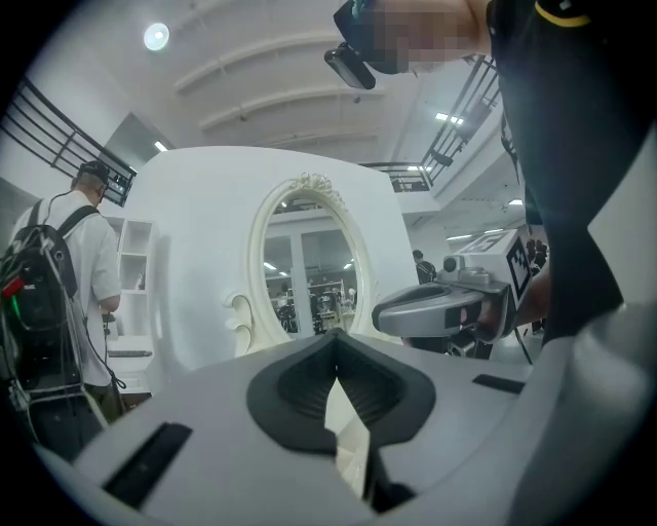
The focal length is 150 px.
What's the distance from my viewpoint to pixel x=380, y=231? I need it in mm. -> 1004 millimeters.
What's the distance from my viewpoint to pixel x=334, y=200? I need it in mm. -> 621 millimeters.
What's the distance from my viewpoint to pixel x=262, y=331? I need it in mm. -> 313 millimeters.
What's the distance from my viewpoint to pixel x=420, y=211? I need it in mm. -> 2888 millimeters.
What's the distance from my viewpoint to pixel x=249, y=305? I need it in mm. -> 307 millimeters.
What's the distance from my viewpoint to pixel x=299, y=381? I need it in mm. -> 65 millimeters.
